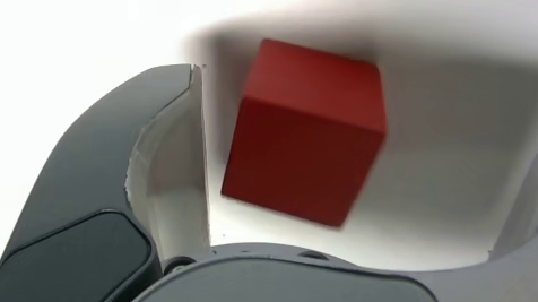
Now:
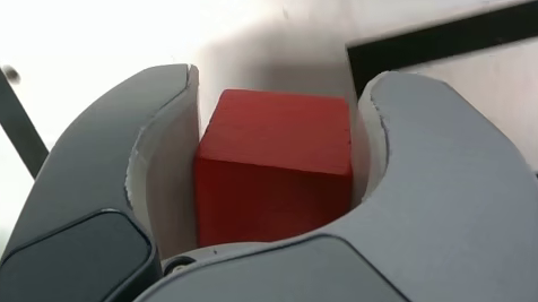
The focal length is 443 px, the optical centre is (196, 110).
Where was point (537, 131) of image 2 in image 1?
out of view
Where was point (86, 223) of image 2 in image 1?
on the gripper
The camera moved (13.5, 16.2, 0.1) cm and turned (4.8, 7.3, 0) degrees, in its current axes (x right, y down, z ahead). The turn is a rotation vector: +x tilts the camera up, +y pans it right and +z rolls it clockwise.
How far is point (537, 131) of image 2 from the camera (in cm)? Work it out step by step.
Match in image 1: out of view, so can't triangulate
Depth by eye ≈ 20.3 cm
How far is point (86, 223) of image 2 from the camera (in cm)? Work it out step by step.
Match in image 1: it moves with the camera, so can't triangulate
Depth by eye ≈ 7.3 cm
